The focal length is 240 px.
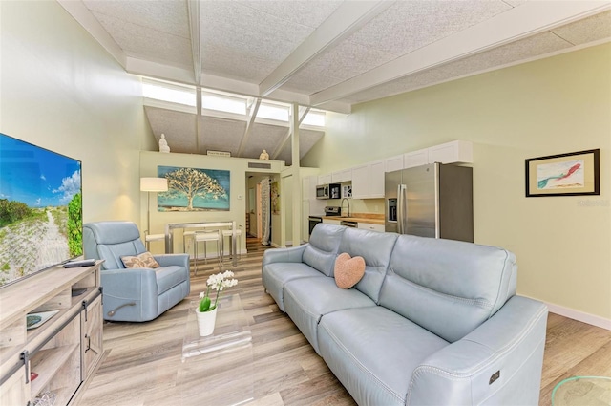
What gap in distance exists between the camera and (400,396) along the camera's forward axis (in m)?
1.03

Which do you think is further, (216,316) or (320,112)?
(320,112)

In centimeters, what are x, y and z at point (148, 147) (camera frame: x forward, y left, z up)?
(598, 386, 136)

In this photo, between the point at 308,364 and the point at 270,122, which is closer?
the point at 308,364

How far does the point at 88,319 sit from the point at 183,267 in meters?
1.23

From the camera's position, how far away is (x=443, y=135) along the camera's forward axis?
3.70 m

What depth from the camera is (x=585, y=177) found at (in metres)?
2.42

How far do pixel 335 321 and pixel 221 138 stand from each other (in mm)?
6471

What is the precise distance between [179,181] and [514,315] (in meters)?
5.82

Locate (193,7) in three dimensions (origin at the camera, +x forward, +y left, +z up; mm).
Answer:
(2412, 1112, 1941)

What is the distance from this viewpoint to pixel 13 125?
1.67 m

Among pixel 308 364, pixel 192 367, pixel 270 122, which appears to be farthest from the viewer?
pixel 270 122

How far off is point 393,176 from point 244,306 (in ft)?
9.30

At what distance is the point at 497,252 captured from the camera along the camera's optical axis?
54.7 inches

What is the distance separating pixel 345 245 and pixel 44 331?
221cm

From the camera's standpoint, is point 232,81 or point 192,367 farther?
point 232,81

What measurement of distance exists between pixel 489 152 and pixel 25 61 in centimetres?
467

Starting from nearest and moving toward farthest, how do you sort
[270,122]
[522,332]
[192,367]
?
[522,332] → [192,367] → [270,122]

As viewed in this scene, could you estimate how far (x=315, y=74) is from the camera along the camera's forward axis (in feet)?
12.6

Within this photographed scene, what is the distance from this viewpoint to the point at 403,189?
357cm

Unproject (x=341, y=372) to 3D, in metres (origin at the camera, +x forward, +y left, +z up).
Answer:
(1.39, -0.21, -0.97)

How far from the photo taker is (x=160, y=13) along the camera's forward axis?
2.78 m

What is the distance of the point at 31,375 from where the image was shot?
1.22m
